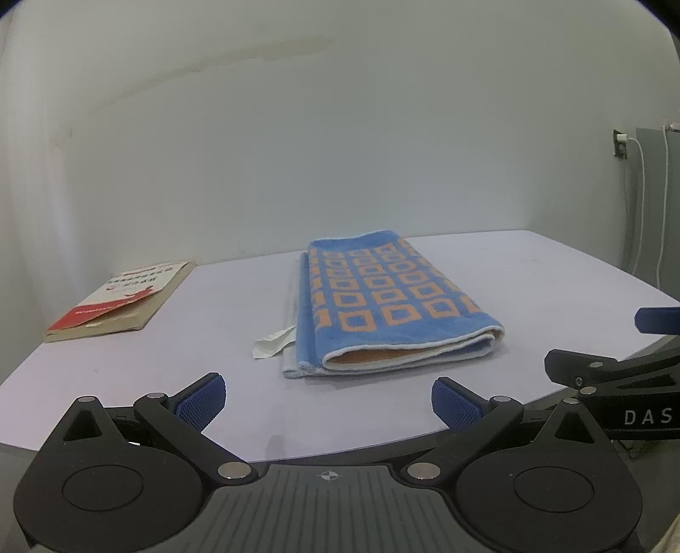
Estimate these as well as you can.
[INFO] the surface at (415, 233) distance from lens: 0.667m
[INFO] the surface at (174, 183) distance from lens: 0.599m
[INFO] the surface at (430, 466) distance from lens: 0.063m
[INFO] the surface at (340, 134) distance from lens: 0.575m
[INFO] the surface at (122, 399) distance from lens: 0.299m
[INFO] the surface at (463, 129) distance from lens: 0.559m
